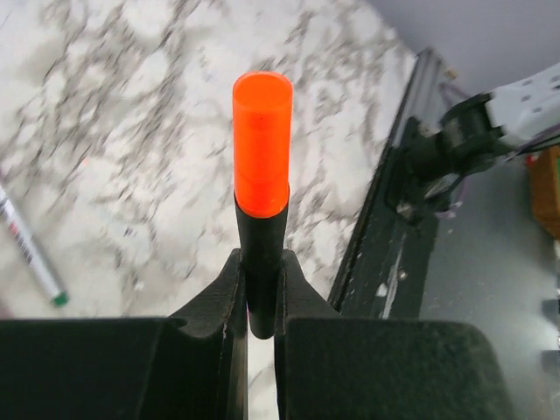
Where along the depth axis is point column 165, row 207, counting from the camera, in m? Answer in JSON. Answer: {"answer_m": 0.313}
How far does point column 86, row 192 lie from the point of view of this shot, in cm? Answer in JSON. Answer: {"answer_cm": 28.0}
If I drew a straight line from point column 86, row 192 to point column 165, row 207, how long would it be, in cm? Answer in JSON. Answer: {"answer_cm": 6.5}
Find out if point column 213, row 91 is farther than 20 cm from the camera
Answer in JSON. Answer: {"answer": true}
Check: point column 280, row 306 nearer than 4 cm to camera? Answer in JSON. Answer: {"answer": false}
